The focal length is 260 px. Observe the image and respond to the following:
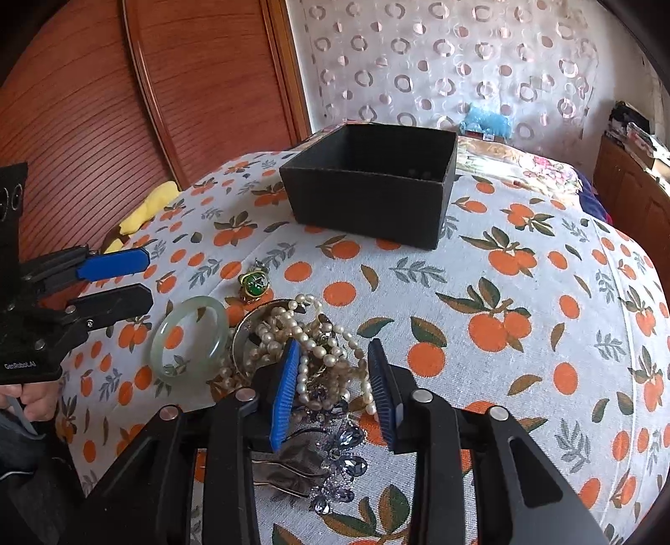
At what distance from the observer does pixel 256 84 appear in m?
0.883

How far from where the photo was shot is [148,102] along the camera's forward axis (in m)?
0.521

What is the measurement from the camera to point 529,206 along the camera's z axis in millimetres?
201

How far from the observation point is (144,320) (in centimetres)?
18.4

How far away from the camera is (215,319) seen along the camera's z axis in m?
0.172

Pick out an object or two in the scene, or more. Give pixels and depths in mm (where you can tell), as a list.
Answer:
- blue crystal hair comb [335, 457]: 93 mm
- wooden headboard panel [126, 105]
- green-stone gold pendant [252, 285]: 174 mm
- pale green jade bangle [189, 338]

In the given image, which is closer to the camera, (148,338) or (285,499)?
(285,499)

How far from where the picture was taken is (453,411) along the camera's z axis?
68mm

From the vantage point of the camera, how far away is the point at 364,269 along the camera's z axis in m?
0.181

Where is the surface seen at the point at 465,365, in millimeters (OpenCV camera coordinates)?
(72, 45, 122)

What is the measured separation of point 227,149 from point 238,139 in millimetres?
73

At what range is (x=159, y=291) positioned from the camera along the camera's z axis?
0.205 metres

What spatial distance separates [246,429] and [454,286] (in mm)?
146

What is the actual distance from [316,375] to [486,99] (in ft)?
6.877

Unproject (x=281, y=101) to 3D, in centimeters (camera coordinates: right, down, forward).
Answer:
(-26.7, -91.7, 105.6)

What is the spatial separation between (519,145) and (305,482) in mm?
2153

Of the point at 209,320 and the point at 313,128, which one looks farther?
the point at 313,128

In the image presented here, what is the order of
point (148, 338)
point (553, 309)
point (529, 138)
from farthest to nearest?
point (529, 138)
point (148, 338)
point (553, 309)
